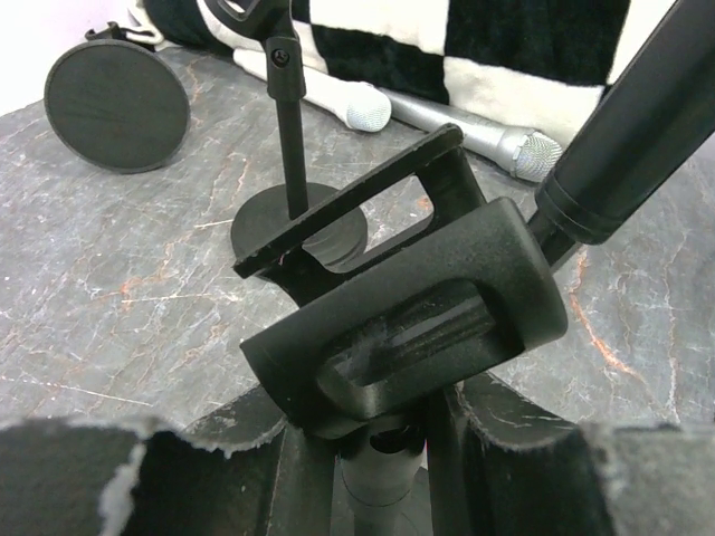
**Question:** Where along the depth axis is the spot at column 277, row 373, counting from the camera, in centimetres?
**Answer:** about 7.8 cm

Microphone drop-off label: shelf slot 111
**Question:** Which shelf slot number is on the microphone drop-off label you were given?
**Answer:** Slot 111

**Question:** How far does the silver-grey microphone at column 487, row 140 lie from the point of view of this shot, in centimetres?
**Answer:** about 47.3 cm

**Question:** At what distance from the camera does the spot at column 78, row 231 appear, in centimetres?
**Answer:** about 41.0 cm

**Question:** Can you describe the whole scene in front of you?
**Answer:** I'm looking down at a grey, marble-patterned surface with a black plastic object in front of my gripper. Behind it are a black stand with a round base, a round black disc and two microphones, one white and one silver. A black-and-white checkered fabric item lies along the back.

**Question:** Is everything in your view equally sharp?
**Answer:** No, the gripper parts along the bottom edge look blurry while the middle of the scene is clearer.

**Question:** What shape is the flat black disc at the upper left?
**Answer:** Round

